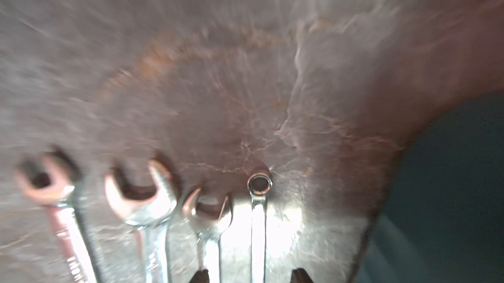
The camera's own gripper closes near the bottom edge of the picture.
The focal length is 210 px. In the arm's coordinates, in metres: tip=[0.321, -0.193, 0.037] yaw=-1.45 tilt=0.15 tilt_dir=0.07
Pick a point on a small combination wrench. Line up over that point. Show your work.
Small combination wrench: pixel (259, 180)
Going straight down, the gripper lands at: (250, 240)
Error right in the image ≈ 0.005 m
Error up in the image ≈ 0.036 m
Image right, in the arm's axes = (cos(yaw), sin(yaw)) = (cos(-1.45), sin(-1.45)) = (0.121, -0.993)
Image up, in the arm's axes = (-sin(yaw), cos(yaw)) = (0.993, 0.121)
Move = error right × image right + error up × image up = 0.005 × (0.121, -0.993) + 0.036 × (0.993, 0.121) = (0.036, -0.001) m
Target = tip + move = (0.321, -0.193) + (0.036, -0.001) = (0.357, -0.194) m
Distance to move = √(0.036² + (-0.001)²) = 0.036 m
Lined up already (within 0.02 m)? 0.036 ≥ 0.02, so no
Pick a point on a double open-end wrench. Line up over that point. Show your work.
Double open-end wrench: pixel (54, 196)
Going straight down, the gripper lands at: (250, 240)
Error right in the image ≈ -0.099 m
Error up in the image ≈ 0.030 m
Image right, in the arm's axes = (cos(yaw), sin(yaw)) = (cos(-1.45), sin(-1.45)) = (0.121, -0.993)
Image up, in the arm's axes = (-sin(yaw), cos(yaw)) = (0.993, 0.121)
Move = error right × image right + error up × image up = -0.099 × (0.121, -0.993) + 0.030 × (0.993, 0.121) = (0.018, 0.102) m
Target = tip + move = (0.321, -0.193) + (0.018, 0.102) = (0.339, -0.091) m
Distance to move = √(0.018² + 0.102²) = 0.104 m
Lined up already (within 0.02 m)? 0.104 ≥ 0.02, so no
